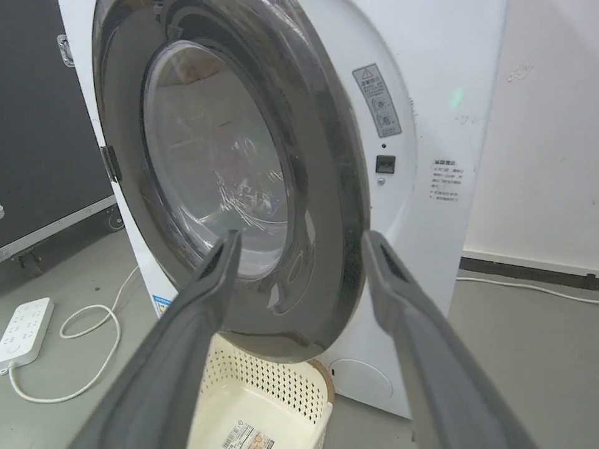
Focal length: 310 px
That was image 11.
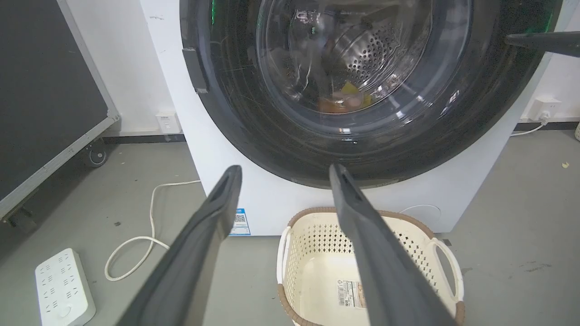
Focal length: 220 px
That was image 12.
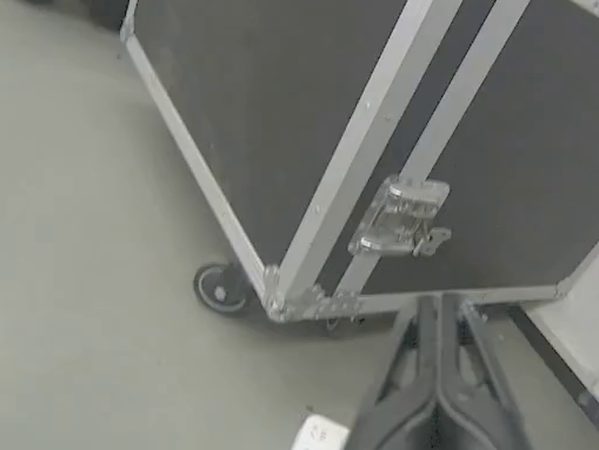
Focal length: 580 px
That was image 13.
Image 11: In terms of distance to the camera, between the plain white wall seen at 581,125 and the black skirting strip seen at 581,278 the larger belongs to the black skirting strip.
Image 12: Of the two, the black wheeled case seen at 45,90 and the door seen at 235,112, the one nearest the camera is the door.
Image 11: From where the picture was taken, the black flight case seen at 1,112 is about 87.0 centimetres away.
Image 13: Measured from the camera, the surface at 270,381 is 94.7 centimetres away.
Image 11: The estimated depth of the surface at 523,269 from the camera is 86.5 centimetres.
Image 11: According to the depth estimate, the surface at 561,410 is 56.0 centimetres from the camera.
